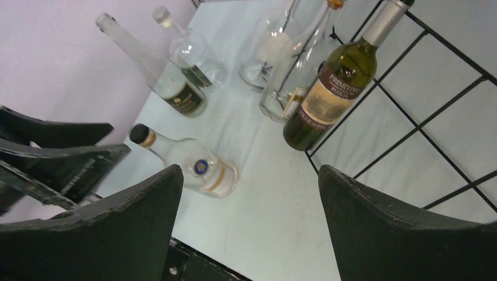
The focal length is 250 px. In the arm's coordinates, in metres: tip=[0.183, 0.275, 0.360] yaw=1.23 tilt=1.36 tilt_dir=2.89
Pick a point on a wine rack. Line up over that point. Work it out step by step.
Wine rack: pixel (482, 71)
Spot straight below the gripper: (330, 232)
Error right in the image ≈ 0.199 m
Error up in the image ≈ 0.128 m
Image right, in the arm's axes = (cos(yaw), sin(yaw)) = (cos(1.23), sin(1.23)) = (0.334, 0.942)
Image up, in the arm's axes = (-sin(yaw), cos(yaw)) = (-0.942, 0.334)
Move = error right × image right + error up × image up = 0.199 × (0.334, 0.942) + 0.128 × (-0.942, 0.334) = (-0.054, 0.230) m
New position = tip + move = (0.183, 0.275) + (-0.054, 0.230) = (0.129, 0.505) m
Length of the move = √((-0.054)² + 0.230²) = 0.236 m
Lined up before moving (within 0.02 m)? 0.236 ≥ 0.02, so no
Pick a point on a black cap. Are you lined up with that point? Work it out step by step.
Black cap: pixel (139, 134)
Spot straight below the gripper: (330, 232)
Error right in the image ≈ -0.205 m
Error up in the image ≈ 0.112 m
Image right, in the arm's axes = (cos(yaw), sin(yaw)) = (cos(1.23), sin(1.23)) = (0.334, 0.942)
Image up, in the arm's axes = (-sin(yaw), cos(yaw)) = (-0.942, 0.334)
Move = error right × image right + error up × image up = -0.205 × (0.334, 0.942) + 0.112 × (-0.942, 0.334) = (-0.174, -0.156) m
New position = tip + move = (0.183, 0.275) + (-0.174, -0.156) = (0.009, 0.119) m
Length of the move = √((-0.174)² + (-0.156)²) = 0.234 m
Lined up (within 0.02 m)? 0.234 ≥ 0.02, so no
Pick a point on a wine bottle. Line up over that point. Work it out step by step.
Wine bottle: pixel (346, 76)
Spot straight below the gripper: (330, 232)
Error right in the image ≈ 0.071 m
Error up in the image ≈ 0.192 m
Image right, in the arm's axes = (cos(yaw), sin(yaw)) = (cos(1.23), sin(1.23)) = (0.334, 0.942)
Image up, in the arm's axes = (-sin(yaw), cos(yaw)) = (-0.942, 0.334)
Move = error right × image right + error up × image up = 0.071 × (0.334, 0.942) + 0.192 × (-0.942, 0.334) = (-0.157, 0.131) m
New position = tip + move = (0.183, 0.275) + (-0.157, 0.131) = (0.026, 0.406) m
Length of the move = √((-0.157)² + 0.131²) = 0.204 m
Lined up before moving (within 0.02 m)? 0.204 ≥ 0.02, so no
